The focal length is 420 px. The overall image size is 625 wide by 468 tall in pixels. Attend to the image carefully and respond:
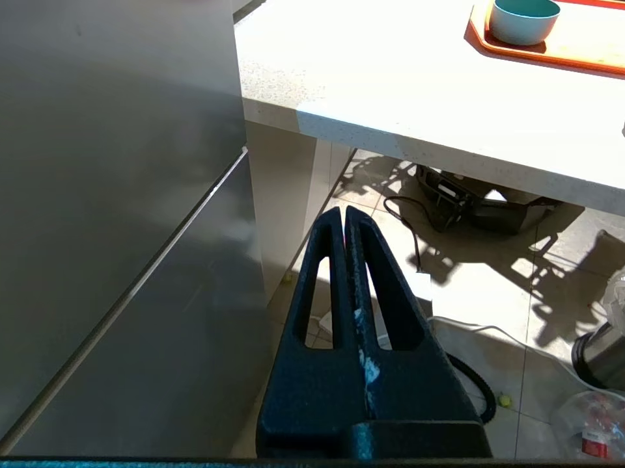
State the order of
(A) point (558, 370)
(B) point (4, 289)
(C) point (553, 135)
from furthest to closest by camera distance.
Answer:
(A) point (558, 370) > (C) point (553, 135) > (B) point (4, 289)

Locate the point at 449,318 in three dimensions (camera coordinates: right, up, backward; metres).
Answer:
(0.440, -0.268, -1.348)

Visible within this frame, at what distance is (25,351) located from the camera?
1.048ft

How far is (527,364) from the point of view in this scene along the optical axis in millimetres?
1249

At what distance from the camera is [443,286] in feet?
4.726

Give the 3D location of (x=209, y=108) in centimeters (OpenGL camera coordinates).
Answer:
(-10.6, 13.1, -44.1)

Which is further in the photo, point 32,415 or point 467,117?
point 467,117

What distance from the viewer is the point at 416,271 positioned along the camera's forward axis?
1488mm

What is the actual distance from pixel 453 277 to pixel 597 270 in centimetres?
52.8

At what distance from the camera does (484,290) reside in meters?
1.428

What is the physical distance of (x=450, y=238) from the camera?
160.2cm

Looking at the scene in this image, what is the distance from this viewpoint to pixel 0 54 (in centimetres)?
24.0

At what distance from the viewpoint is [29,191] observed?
28.1 cm

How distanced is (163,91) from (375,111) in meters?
0.333

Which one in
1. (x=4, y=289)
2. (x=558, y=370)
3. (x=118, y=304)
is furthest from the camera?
(x=558, y=370)

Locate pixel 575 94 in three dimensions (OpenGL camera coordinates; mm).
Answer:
(399, 211, -641)

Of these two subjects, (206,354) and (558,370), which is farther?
(558,370)

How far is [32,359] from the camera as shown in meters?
0.328

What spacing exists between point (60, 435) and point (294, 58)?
24.31 inches

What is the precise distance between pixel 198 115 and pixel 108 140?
11.8 cm

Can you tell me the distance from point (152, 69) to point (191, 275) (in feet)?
0.818

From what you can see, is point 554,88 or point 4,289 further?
point 554,88

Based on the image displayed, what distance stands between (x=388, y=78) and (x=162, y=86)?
411 mm
